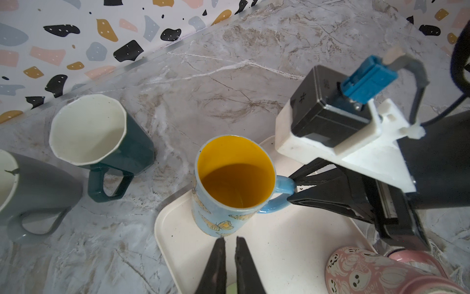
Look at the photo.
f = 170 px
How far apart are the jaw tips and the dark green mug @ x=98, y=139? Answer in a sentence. Measured at the fingertips, my distance to the dark green mug @ x=98, y=139 is 254 millimetres.
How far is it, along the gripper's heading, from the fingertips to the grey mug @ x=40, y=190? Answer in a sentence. Measured along the approach axis, the fingertips are short of the grey mug @ x=40, y=190 by 106 millimetres.
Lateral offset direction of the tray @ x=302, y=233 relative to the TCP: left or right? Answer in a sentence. In the photo, the tray @ x=302, y=233 is found to the right of the gripper.
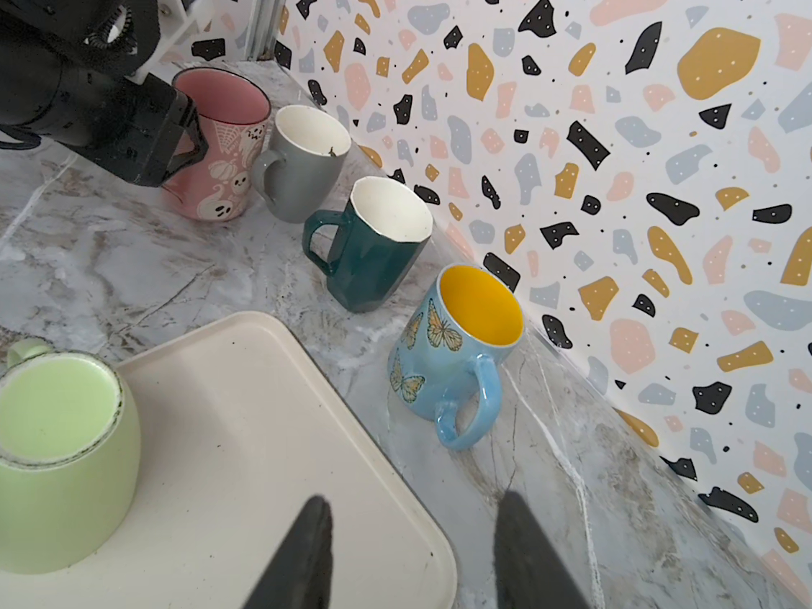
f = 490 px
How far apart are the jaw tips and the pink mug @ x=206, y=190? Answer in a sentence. Measured at the fingertips, my distance to the pink mug @ x=206, y=190 is 427 millimetres.
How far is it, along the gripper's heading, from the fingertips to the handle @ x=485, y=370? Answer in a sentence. Measured along the approach axis, the fingertips are short of the handle @ x=485, y=370 by 230 millimetres.
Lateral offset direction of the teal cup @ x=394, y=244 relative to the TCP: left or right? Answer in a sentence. In the photo, the teal cup @ x=394, y=244 is found to the left of the gripper.
